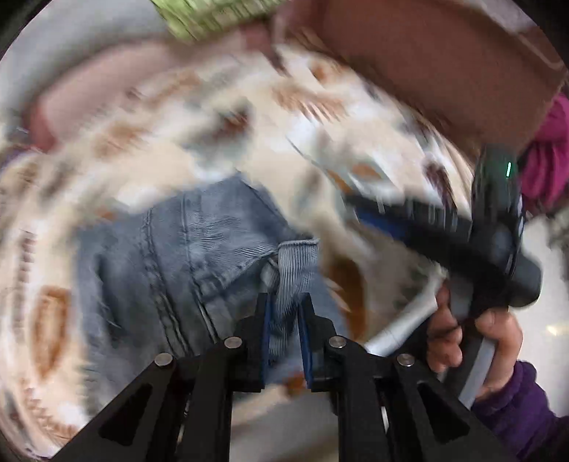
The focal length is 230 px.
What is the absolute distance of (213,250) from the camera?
17.0 cm

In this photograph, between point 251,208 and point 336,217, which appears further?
point 336,217

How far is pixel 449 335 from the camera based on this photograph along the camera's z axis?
119 mm

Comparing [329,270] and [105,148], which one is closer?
[329,270]

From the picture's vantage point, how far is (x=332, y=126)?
1.116 feet

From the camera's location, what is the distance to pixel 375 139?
12.98 inches

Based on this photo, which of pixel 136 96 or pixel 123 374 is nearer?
pixel 123 374

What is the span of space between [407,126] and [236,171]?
0.341m

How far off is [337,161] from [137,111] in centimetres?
45.3

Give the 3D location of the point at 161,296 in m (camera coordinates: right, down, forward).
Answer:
(-0.093, 0.049, 0.147)

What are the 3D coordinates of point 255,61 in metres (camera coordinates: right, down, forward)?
(-0.077, -0.477, 0.495)

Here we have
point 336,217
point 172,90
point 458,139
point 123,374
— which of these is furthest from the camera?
point 172,90

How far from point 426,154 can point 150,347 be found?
45.3cm

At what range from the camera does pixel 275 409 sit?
0.552 feet

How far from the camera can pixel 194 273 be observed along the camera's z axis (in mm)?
159

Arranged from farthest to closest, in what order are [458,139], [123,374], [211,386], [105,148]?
[458,139]
[105,148]
[123,374]
[211,386]

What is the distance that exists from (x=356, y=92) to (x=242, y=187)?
1.286 ft

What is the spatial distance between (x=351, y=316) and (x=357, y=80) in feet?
1.732

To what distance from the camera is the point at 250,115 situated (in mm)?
348

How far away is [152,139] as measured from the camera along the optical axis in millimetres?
320

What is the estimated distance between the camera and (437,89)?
13.94 inches

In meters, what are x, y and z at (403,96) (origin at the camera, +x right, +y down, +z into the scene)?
(0.287, -0.330, 0.419)

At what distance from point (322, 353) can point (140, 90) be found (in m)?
0.698
